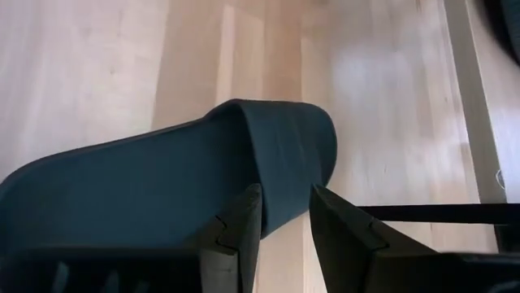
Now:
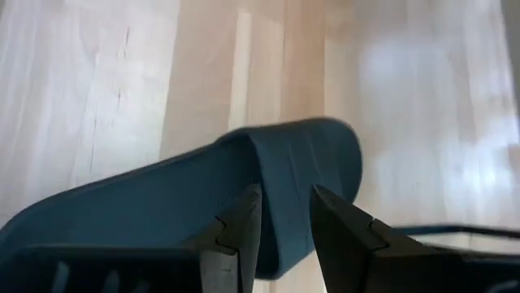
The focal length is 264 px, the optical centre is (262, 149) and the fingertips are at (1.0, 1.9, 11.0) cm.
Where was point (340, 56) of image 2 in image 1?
[316, 53]
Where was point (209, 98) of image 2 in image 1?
[197, 80]
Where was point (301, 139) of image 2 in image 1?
[286, 116]
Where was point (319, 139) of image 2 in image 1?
[302, 119]
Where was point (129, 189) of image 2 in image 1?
[124, 152]
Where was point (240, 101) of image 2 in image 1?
[226, 85]
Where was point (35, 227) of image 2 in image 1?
[31, 186]
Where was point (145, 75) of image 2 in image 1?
[137, 55]
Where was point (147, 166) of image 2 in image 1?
[140, 135]
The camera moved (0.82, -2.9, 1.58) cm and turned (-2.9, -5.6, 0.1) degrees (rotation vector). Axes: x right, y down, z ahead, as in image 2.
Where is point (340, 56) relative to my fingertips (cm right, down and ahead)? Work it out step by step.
Match in image 1: (316, 53)
Lens distortion: small
Without the rotation = (316, 53) rotated by (2.9, 5.6, -0.1) degrees = (345, 35)
Parallax in y = 35 - 56 = -21 px
Pixels from centre = 35 - 149 = -114 px
Depth = (focal length · move down - pixels from centre · move ahead) / parallax = (264 · (-2.9) - (-114) · 1.58) / (-21) = (-765.6 - (-180.12)) / (-21) = -585.48 / (-21) = 27.9 cm
Right of the camera ≈ 8.4 cm
Down from the camera ≈ -9.8 cm
From the fingertips = (right, down, depth) - fingertips = (8.4, -9.8, 27.9) - (1.0, 1.9, 11.0) = (7.4, -11.7, 16.9) cm
Is that point where the fingertips would close? no
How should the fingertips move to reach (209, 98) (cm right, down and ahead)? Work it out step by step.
Match in image 1: (197, 80)
Lens distortion: small
Without the rotation = (197, 80) rotated by (2.9, 5.6, -0.1) degrees = (223, 67)
Parallax in y = 67 - 98 = -31 px
Pixels from centre = 67 - 149 = -82 px
Depth = (focal length · move down - pixels from centre · move ahead) / parallax = (264 · (-2.9) - (-82) · 1.58) / (-31) = (-765.6 - (-129.56)) / (-31) = -636.04 / (-31) = 20.5 cm
Right of the camera = (x - centre x) · depth / focal length = (209 - 262) · 20.5 / 264 = -4.1 cm
Down from the camera = (y - centre y) · depth / focal length = (98 - 149) · 20.5 / 264 = -4.0 cm
From the fingertips = (right, down, depth) - fingertips = (-4.1, -4.0, 20.5) - (1.0, 1.9, 11.0) = (-5.1, -5.9, 9.5) cm
Is that point where the fingertips would close? no
